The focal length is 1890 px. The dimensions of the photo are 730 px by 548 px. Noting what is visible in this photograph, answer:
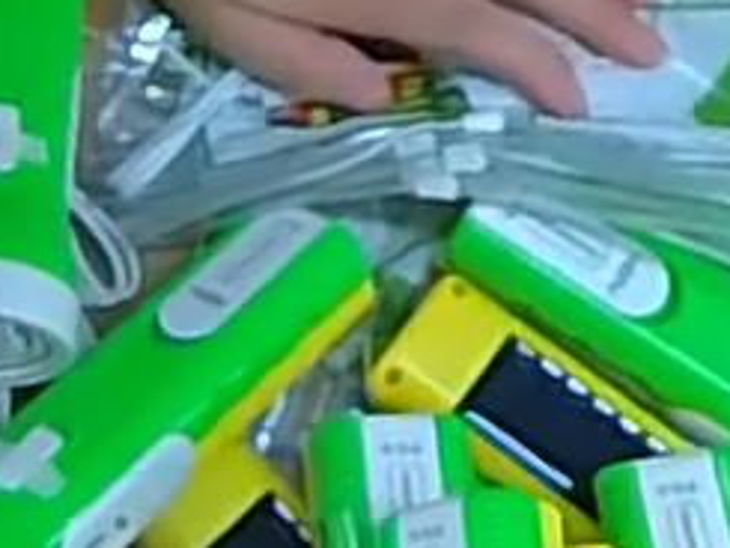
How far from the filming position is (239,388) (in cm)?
51.0

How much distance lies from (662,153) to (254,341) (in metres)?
0.130

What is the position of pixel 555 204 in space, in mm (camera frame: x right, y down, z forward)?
(54, -20, 543)

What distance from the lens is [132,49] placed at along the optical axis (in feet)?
1.877

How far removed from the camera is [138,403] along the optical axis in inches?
19.51

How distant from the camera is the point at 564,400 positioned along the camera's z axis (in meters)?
0.540

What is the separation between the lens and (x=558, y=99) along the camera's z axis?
0.553 m

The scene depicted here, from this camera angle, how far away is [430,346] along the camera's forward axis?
0.540 meters

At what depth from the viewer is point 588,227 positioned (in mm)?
543

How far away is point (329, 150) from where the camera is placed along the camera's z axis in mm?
547

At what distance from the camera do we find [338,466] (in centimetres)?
50.3

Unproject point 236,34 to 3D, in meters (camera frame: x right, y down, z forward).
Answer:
(-0.038, -0.071, 0.557)

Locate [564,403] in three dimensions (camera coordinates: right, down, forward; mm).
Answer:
(56, 36, 540)

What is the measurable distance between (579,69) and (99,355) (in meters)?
0.165

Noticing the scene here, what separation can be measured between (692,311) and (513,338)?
0.052m

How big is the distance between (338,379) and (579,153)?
0.096 m
